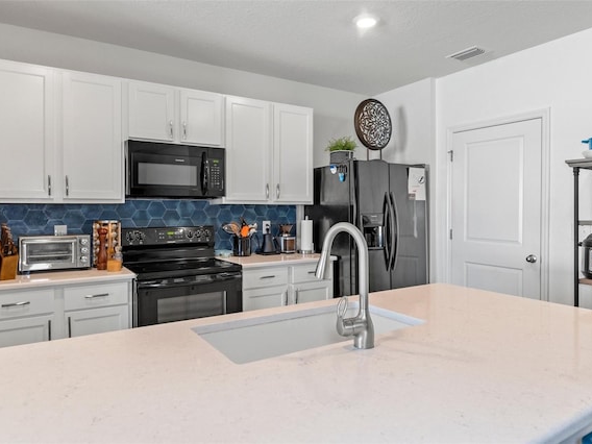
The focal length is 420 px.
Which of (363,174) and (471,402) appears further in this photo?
(363,174)

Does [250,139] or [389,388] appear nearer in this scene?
[389,388]

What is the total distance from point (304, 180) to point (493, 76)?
1.87 meters

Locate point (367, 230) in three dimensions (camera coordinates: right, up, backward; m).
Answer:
(0.63, -0.08, -3.71)

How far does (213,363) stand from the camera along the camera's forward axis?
1.09 metres

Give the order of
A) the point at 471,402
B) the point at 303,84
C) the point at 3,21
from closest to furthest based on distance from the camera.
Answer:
the point at 471,402 → the point at 3,21 → the point at 303,84

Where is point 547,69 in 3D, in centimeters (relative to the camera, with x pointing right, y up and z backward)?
(196, 119, -327)

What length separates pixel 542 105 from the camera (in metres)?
3.30

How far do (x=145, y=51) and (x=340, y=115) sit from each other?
2.04 m

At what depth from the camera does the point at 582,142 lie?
112 inches

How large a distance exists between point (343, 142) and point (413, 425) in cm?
321

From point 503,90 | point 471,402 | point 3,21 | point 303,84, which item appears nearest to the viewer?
point 471,402

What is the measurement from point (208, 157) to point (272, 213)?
3.16ft

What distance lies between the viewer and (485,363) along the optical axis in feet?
3.62

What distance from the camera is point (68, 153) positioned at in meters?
2.79

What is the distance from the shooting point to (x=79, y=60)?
10.4 ft

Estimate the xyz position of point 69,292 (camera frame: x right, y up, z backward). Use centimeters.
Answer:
(-137, -42, -254)

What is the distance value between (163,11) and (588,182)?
315cm

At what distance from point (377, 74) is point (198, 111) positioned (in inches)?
69.5

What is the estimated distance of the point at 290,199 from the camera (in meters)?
3.77

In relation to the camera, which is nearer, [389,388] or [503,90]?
[389,388]

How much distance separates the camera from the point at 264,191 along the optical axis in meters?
3.61

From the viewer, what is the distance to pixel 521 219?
11.3ft
